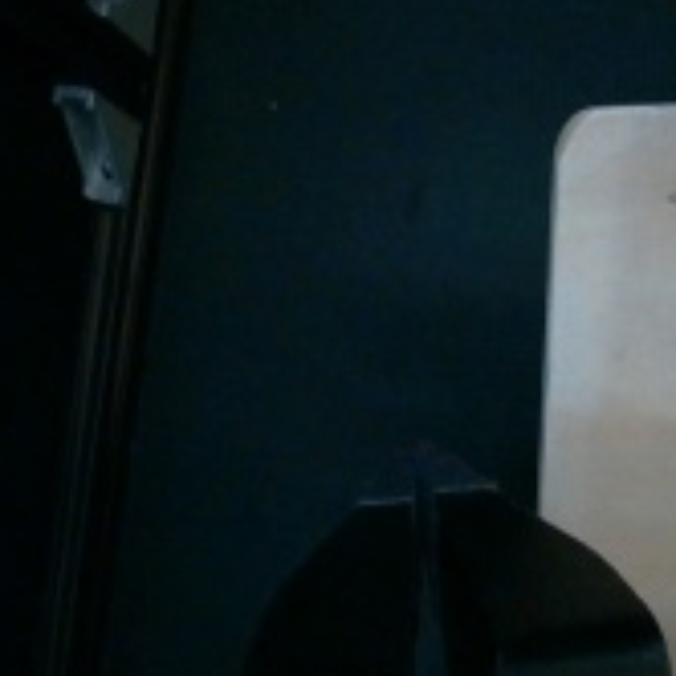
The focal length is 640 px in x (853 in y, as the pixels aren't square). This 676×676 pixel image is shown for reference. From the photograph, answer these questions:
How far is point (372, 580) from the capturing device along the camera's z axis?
0.088m

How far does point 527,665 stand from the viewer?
2.72 inches

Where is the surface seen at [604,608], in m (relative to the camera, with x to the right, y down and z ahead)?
(0.033, 0.025, 0.074)

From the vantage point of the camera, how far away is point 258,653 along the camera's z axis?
75mm

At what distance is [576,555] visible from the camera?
0.282ft

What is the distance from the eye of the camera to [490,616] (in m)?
0.078

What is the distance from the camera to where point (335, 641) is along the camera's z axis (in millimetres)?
76

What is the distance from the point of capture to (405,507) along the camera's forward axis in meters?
0.110

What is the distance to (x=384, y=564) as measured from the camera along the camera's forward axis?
0.092m

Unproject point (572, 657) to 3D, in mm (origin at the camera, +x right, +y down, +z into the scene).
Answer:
(27, 27, 69)

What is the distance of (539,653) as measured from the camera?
70mm
